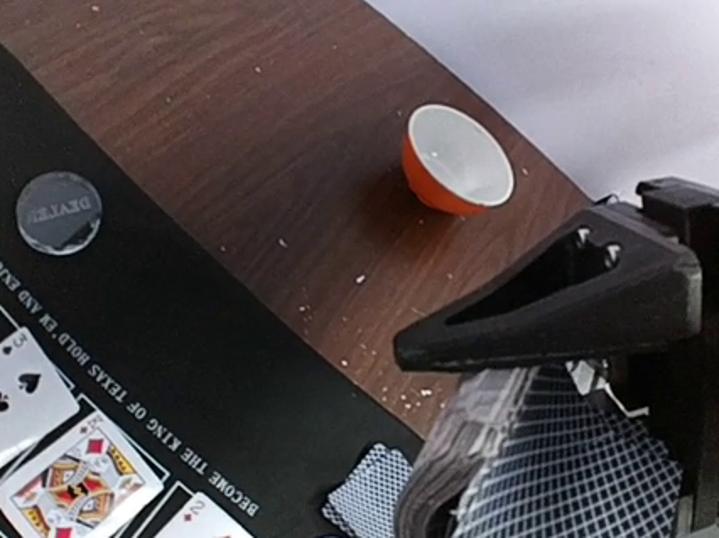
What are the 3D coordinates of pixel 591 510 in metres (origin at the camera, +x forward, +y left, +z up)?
(0.119, -0.055, -0.058)

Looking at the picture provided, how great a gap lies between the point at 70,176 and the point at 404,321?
27.7 cm

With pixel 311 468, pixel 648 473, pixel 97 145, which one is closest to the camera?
pixel 648 473

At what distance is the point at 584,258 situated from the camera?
5.93 inches

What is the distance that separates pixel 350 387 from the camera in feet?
1.266

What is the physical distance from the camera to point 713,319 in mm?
118

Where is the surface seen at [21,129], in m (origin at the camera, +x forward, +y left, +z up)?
(0.360, 0.249, 0.103)

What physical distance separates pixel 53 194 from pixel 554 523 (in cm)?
36.1

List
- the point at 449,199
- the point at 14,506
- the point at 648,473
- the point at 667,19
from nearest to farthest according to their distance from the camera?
the point at 648,473 < the point at 14,506 < the point at 449,199 < the point at 667,19

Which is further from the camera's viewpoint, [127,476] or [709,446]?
[127,476]

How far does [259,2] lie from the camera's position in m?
0.579

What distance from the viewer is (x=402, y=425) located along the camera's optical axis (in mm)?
386

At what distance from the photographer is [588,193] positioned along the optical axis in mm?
746

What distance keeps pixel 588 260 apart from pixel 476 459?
0.076 m

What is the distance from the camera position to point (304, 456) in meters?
0.349

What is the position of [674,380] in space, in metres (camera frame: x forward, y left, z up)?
(0.138, -0.087, -0.031)

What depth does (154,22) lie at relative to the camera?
48.7cm

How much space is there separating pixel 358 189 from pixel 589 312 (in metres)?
0.393

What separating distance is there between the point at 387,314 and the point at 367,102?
24.6 cm

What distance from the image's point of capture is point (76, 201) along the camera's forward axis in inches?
13.99

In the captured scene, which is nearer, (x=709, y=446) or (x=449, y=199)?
(x=709, y=446)

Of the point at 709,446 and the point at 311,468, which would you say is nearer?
the point at 709,446

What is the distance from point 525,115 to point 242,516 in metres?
0.621
